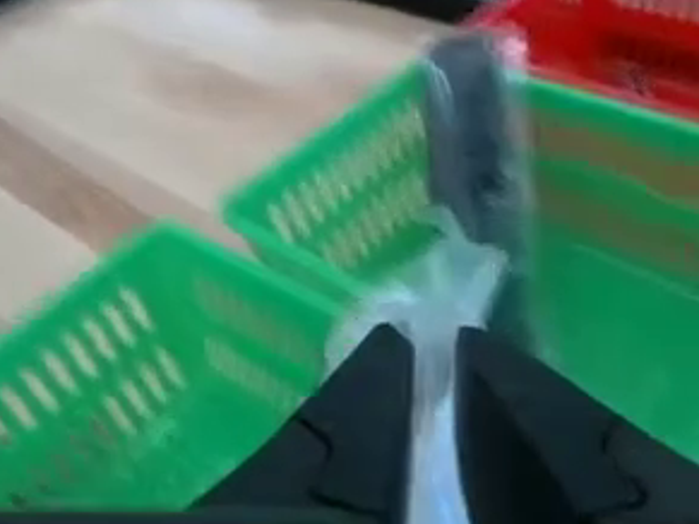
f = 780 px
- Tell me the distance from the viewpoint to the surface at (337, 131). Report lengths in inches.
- about 10.2 in
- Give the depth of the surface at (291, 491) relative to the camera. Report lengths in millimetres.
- about 62 mm
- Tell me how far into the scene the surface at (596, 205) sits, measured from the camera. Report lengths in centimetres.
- about 26.8 cm
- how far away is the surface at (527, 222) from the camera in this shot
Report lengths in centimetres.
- about 24.9 cm
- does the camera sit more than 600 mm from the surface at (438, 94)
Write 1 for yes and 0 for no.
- 0
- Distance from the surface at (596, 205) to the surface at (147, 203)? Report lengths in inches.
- about 7.4 in
